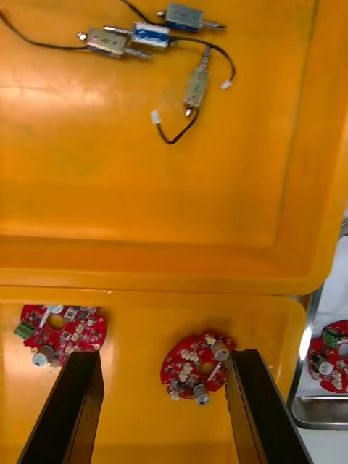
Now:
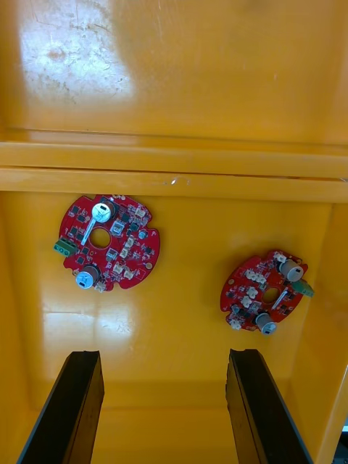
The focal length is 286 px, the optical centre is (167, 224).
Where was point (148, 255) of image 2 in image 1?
[96, 338]
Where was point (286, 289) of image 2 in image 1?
[219, 364]
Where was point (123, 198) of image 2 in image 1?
hidden
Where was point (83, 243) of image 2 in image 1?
[40, 326]
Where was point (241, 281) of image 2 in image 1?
[177, 359]
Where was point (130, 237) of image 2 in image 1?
[81, 323]
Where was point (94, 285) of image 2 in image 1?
[49, 362]
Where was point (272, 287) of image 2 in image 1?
[207, 362]
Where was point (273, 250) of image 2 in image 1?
[205, 332]
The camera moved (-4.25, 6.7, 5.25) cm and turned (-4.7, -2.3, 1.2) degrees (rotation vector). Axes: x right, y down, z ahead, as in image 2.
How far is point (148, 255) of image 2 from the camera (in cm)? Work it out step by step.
In image 1: (96, 338)
Lens distortion: small
With the camera's turn undone = (96, 338) rotated by (4.7, 2.3, -1.2) degrees = (112, 312)
Disparity in y = 312 - 255 = 57 px
Pixels from centre = 312 - 224 = 88 px
Depth = (focal length · move down - pixels from centre · move ahead) / disparity = (286 · 6.7 - 88 · 5.25) / 57 = (1916.2 - 462) / 57 = 1454.2 / 57 = 25.5 cm
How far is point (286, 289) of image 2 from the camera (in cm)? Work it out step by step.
In image 1: (219, 364)
Lens distortion: small
With the camera's turn undone = (219, 364) rotated by (4.7, 2.3, -1.2) degrees = (231, 336)
Disparity in x = 231 - 286 = -55 px
Pixels from centre = 231 - 167 = 64 px
Depth = (focal length · move right - pixels from centre · move ahead) / disparity = (286 · (-4.25) - 64 · 5.25) / (-55) = (-1215.5 - 336) / (-55) = -1551.5 / (-55) = 28.2 cm
